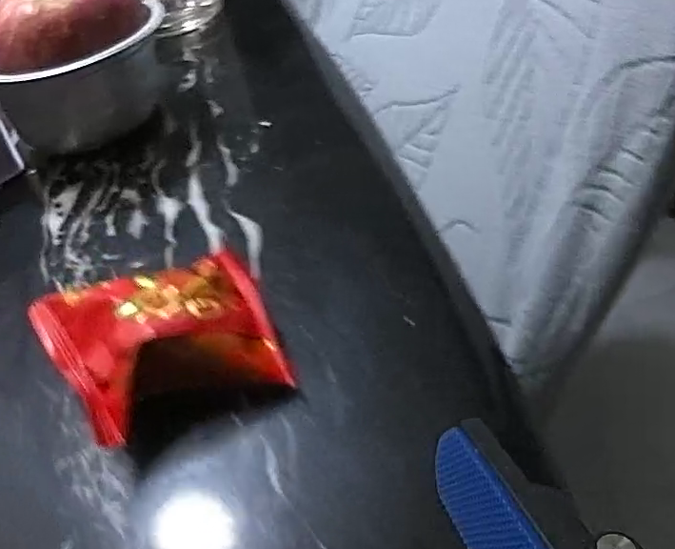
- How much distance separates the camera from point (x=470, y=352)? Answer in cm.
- About 18.3 cm.
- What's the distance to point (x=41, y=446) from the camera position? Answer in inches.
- About 6.5 in.
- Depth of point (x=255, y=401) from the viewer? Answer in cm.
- About 17.5 cm.
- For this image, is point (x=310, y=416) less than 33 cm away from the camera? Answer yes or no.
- Yes.
